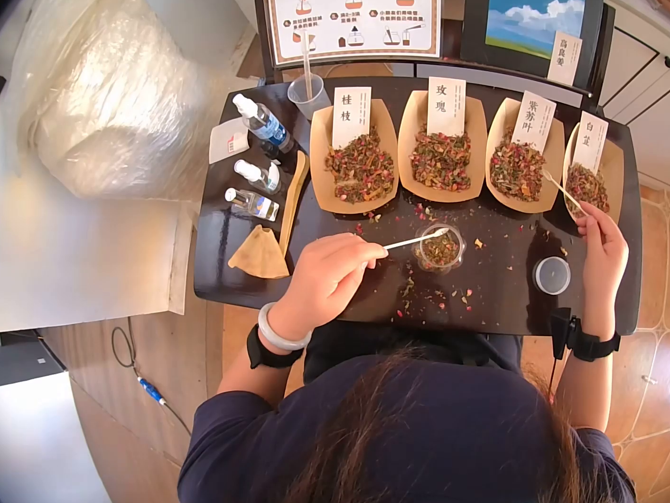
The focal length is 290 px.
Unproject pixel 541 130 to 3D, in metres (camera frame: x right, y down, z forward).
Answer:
(0.303, -0.193, 0.332)

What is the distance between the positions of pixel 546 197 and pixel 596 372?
251mm

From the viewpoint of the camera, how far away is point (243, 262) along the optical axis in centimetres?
44.5

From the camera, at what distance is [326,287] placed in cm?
25.4

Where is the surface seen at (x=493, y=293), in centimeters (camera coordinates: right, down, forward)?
(21.8, 5.7, 36.0)

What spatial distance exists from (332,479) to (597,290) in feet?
1.073

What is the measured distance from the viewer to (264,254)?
432 millimetres

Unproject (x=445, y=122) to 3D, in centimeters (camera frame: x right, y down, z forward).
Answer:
(15.5, -19.2, 37.7)

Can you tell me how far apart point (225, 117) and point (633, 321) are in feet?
2.772

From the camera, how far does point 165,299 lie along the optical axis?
50.63 inches

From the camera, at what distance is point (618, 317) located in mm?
304

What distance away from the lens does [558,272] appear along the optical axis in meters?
0.338

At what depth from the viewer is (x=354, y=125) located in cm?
40.8

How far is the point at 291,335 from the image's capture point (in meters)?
0.295

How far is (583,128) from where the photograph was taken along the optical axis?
297 mm

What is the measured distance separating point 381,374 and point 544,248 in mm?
396

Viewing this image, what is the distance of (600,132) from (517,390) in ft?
1.379

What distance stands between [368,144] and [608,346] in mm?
428
